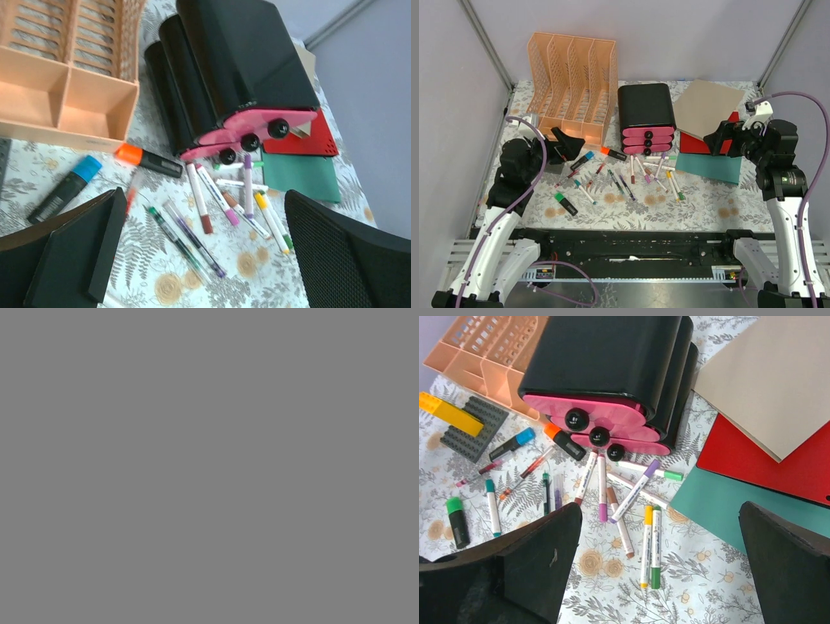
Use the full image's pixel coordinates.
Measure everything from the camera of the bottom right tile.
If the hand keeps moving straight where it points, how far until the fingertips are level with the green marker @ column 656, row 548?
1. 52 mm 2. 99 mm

2

